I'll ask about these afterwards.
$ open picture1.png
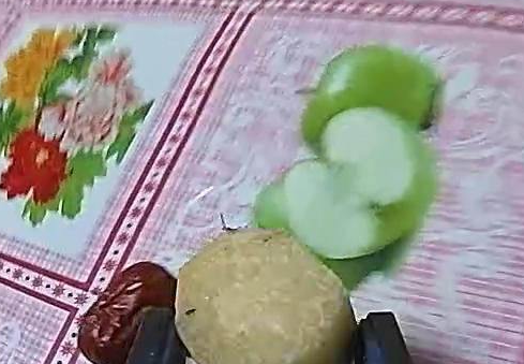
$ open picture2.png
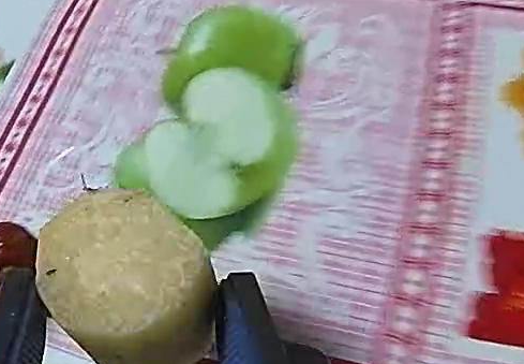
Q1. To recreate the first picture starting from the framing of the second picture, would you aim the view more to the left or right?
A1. left

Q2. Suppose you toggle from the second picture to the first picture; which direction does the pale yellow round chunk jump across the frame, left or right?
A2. right

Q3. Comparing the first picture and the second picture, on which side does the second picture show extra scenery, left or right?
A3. right

